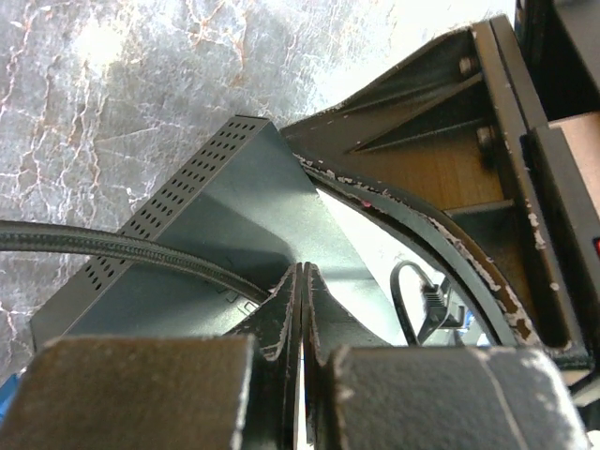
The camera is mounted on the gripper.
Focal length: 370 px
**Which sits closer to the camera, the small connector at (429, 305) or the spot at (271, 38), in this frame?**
The spot at (271, 38).

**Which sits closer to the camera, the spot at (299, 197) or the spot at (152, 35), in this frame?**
The spot at (152, 35).

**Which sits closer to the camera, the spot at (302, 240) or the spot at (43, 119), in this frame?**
The spot at (43, 119).

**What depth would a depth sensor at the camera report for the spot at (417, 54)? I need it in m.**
Around 0.118 metres.

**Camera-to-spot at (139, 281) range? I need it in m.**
Around 0.113 metres.

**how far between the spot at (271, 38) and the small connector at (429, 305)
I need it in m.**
Around 0.230 metres.

